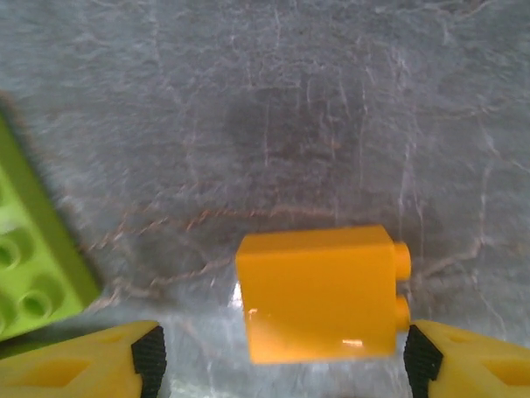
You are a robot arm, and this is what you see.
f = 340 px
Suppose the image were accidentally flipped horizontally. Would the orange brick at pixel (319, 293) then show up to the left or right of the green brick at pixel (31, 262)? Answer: left
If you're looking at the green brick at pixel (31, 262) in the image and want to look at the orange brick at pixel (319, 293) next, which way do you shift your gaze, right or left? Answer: right
